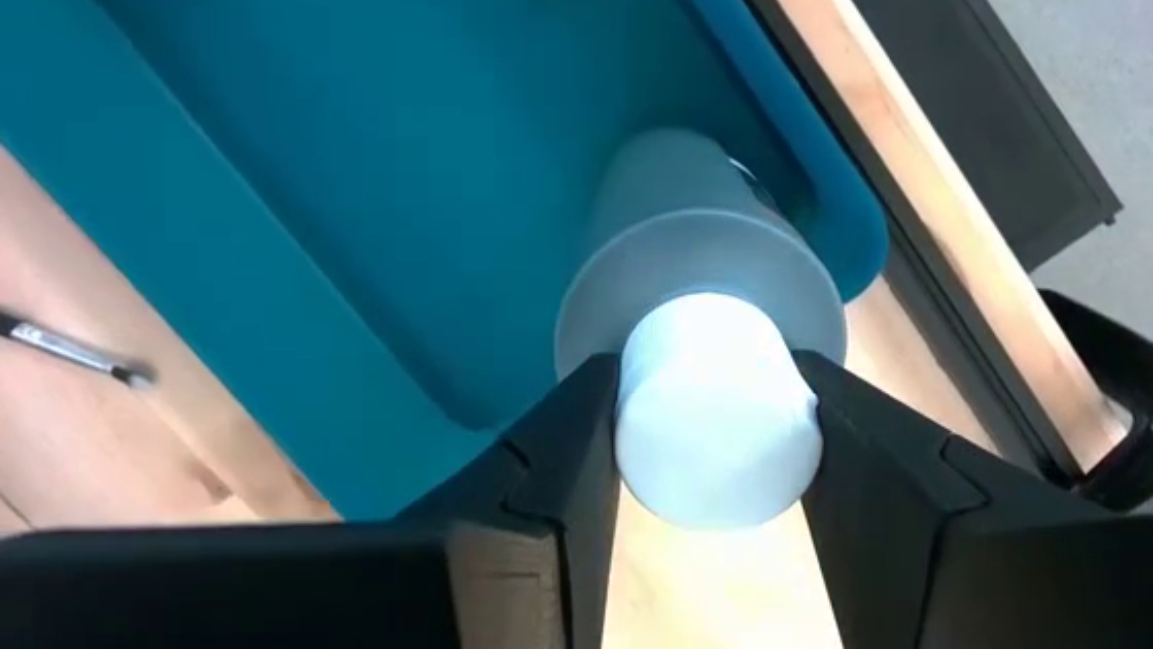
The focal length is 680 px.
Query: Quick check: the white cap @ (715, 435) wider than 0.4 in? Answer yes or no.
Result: Yes
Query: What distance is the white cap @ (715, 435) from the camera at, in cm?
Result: 8.6 cm
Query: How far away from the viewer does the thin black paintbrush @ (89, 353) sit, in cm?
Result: 27.0 cm
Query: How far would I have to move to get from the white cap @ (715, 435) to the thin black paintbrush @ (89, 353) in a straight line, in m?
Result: 0.300 m
